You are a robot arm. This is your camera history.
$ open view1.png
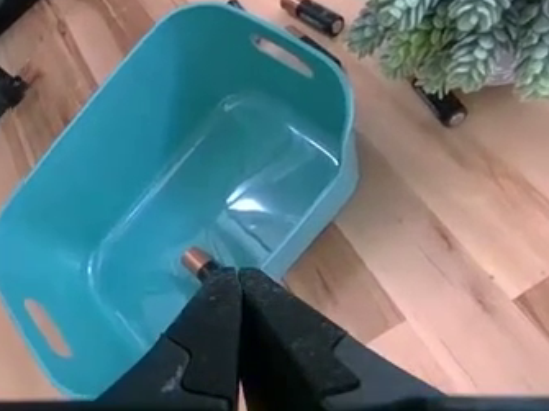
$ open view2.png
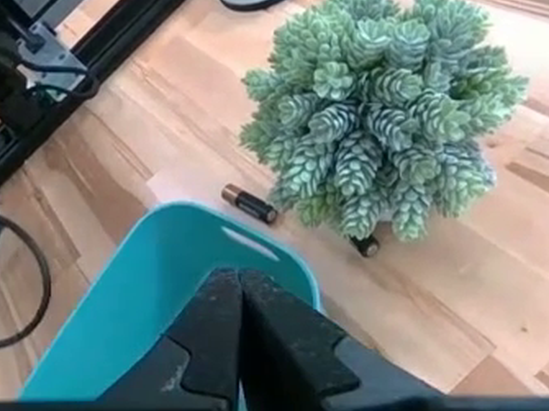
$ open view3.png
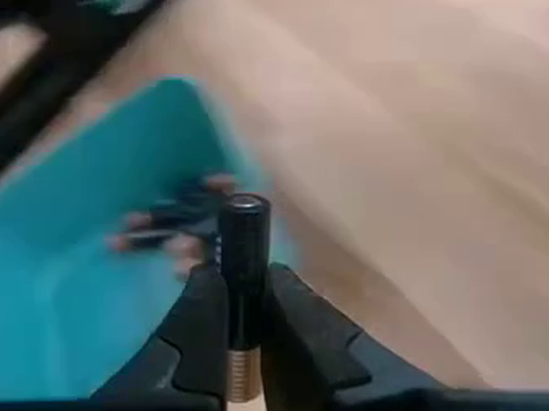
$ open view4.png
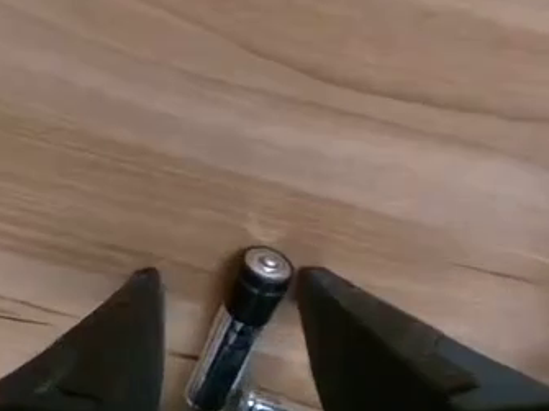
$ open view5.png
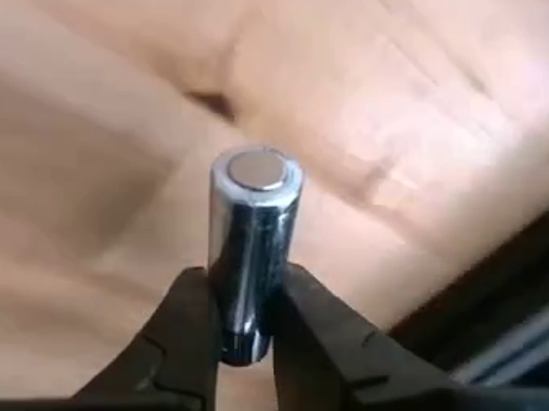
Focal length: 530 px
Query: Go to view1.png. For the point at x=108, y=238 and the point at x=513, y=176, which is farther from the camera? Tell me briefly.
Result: Looks like the point at x=108, y=238.
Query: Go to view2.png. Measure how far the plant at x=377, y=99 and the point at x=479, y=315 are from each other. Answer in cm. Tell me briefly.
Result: Best guess: 14.3 centimeters.
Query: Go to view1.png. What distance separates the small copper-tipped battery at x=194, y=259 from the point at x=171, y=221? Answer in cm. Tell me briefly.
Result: Roughly 3.8 centimeters.
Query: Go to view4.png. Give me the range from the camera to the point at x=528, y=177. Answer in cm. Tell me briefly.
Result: Estimated at 10.4 centimeters.
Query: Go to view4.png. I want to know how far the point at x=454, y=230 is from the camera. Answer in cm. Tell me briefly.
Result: Somewhere near 10.9 centimeters.
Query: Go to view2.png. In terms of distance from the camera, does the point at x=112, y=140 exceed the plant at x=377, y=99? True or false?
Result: True.
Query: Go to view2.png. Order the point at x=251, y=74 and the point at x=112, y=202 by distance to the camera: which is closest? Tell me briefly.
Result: The point at x=251, y=74 is closest.
